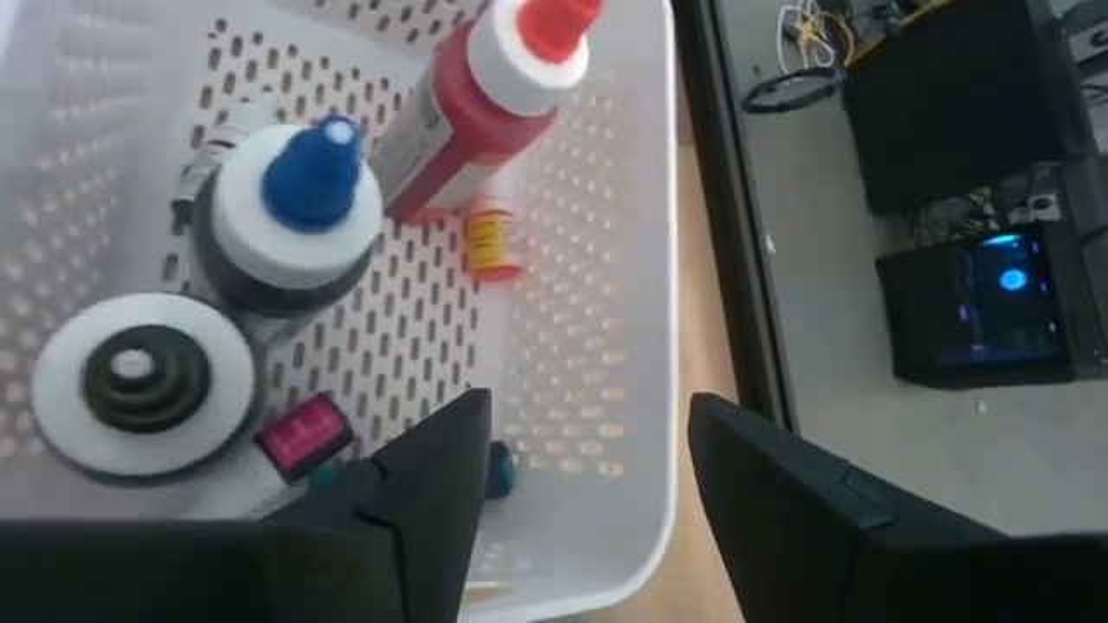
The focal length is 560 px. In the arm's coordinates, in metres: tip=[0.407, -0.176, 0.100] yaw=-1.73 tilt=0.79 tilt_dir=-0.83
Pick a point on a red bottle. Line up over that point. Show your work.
Red bottle: pixel (476, 108)
Where the gripper would land: (417, 426)
Offset right in the image ≈ -0.015 m, after correcting for the viewing angle (in raw pixels, the point is right of the landing spot)
Offset up in the image ≈ 0.078 m
Image right, in the arm's axes = (cos(yaw), sin(yaw)) = (cos(-1.73), sin(-1.73)) = (-0.159, -0.987)
Image up, in the arm's axes = (-sin(yaw), cos(yaw)) = (0.987, -0.159)
Move = offset right × image right + offset up × image up = -0.015 × (-0.159, -0.987) + 0.078 × (0.987, -0.159) = (0.079, 0.002) m
New position = tip + move = (0.407, -0.176) + (0.079, 0.002) = (0.486, -0.174) m
Distance to move = √(0.079² + 0.002²) = 0.079 m
Lined up to begin with (within 0.02 m)? 0.079 ≥ 0.02, so no
